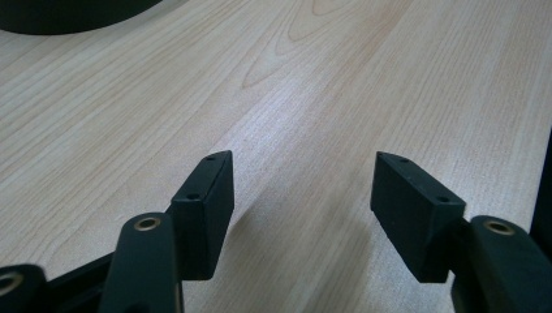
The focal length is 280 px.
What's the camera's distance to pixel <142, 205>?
115 mm
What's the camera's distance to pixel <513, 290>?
47 mm
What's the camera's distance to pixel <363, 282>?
101 mm
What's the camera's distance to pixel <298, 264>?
104 mm
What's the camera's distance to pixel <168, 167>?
124 mm
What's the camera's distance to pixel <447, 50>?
164 mm
